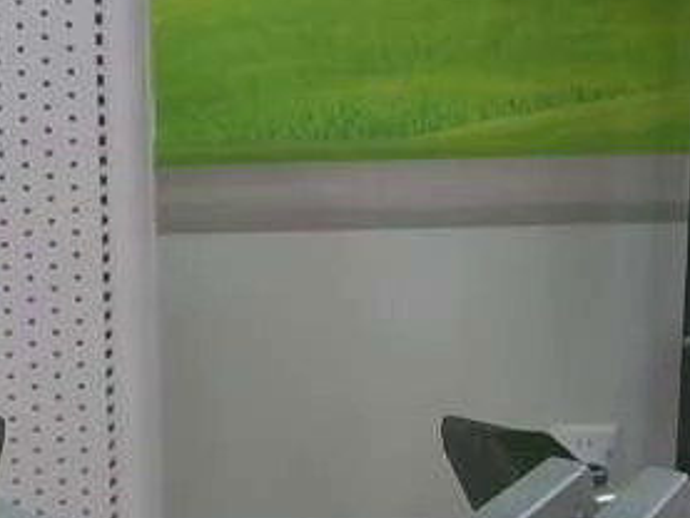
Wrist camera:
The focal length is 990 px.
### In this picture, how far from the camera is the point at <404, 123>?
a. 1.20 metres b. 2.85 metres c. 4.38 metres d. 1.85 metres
a.

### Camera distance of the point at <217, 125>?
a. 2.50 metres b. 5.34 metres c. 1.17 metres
c.

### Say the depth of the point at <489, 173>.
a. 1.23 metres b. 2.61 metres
a.

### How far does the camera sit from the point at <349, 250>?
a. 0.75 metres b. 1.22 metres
b.

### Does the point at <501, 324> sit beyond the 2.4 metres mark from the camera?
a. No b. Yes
a.

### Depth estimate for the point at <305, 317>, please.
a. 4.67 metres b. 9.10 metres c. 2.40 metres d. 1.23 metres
d.

